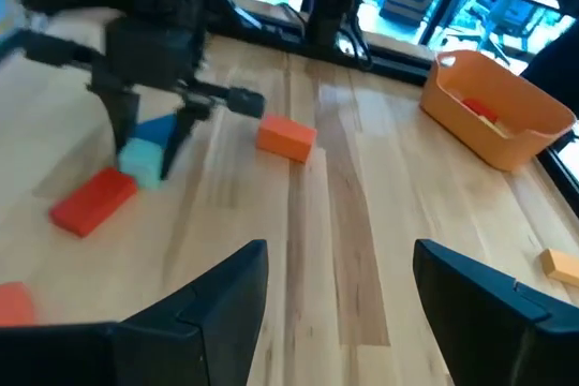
If this shot were displayed unmirrored, unlike a selfie preview, is the orange block at column 285, row 137 on the left or right of the blue block at column 139, row 159?
right
To shift a zoomed-in viewing window from the red block at column 94, row 202 over to the orange block at column 285, row 137, would the window move left or right?
right
If a scanner read this picture from top to bottom, which of the orange block at column 285, row 137 or the red block at column 94, row 202 would get scanned last?
the red block
